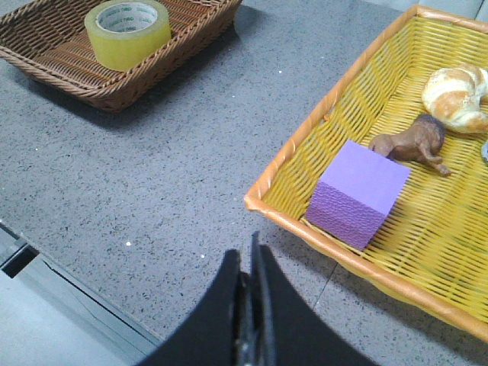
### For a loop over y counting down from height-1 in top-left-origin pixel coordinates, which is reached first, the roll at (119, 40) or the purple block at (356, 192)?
the purple block

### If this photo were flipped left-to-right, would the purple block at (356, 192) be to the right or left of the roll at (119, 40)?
left

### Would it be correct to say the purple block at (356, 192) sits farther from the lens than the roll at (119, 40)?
no

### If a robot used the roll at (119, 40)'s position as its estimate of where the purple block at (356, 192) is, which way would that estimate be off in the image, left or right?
left

